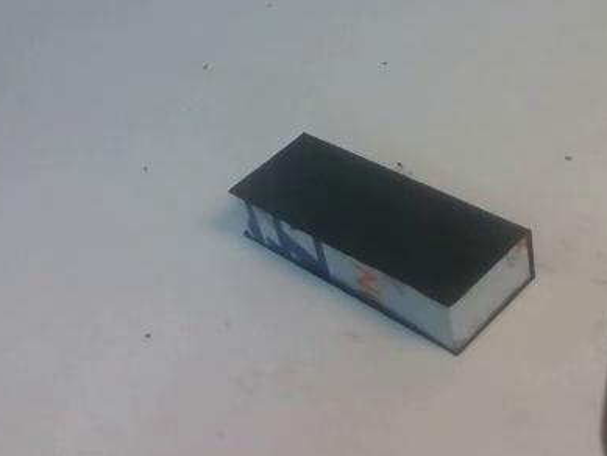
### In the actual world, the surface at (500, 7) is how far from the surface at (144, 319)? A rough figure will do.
38 cm

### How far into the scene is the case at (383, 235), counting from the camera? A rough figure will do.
51 cm

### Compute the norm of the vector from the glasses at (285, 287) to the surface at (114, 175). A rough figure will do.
can't see any glasses

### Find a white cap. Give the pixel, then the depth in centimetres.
white cap not found

